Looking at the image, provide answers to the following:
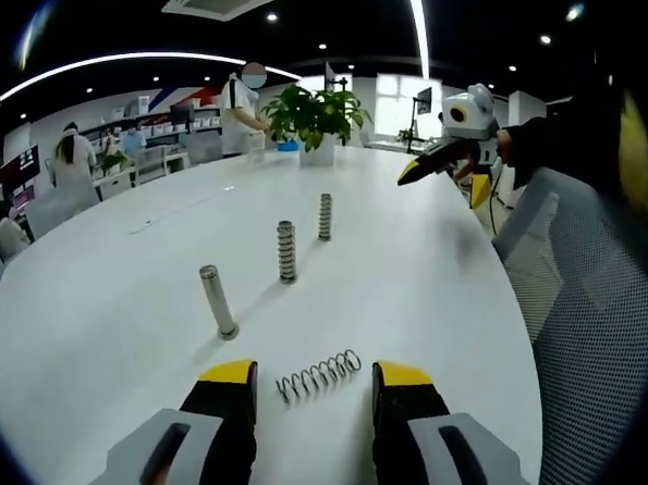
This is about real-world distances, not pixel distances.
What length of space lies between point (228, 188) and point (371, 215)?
1.222ft

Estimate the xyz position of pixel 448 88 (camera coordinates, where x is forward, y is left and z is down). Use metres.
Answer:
(3.746, -2.766, -3.497)

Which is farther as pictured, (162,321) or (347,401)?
(162,321)

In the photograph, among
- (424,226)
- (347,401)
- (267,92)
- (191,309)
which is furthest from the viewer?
(267,92)

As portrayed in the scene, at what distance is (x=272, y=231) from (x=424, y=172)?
24.1 centimetres

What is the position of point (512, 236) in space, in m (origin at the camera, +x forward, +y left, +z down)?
(0.284, -0.307, -0.016)

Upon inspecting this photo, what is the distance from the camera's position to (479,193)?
0.713 feet

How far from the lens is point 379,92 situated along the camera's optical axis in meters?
4.456

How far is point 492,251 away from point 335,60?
5.481 metres

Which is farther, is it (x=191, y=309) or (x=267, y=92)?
(x=267, y=92)

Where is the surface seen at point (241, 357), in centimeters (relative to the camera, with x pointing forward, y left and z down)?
(13.6, 5.7, 7.8)

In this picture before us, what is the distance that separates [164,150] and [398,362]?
3.113 meters

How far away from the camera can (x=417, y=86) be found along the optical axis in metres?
4.023

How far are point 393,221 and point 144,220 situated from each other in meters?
0.480

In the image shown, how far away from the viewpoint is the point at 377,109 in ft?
15.119

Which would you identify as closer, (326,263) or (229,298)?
(229,298)

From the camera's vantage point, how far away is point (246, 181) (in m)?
0.618

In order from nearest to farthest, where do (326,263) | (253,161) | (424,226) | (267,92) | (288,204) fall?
(326,263), (424,226), (288,204), (253,161), (267,92)

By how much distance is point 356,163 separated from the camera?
94.0 centimetres

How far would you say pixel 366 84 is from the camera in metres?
4.483

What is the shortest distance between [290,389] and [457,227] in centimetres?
37.2

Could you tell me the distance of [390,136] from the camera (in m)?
4.699

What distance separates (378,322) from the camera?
0.170 metres
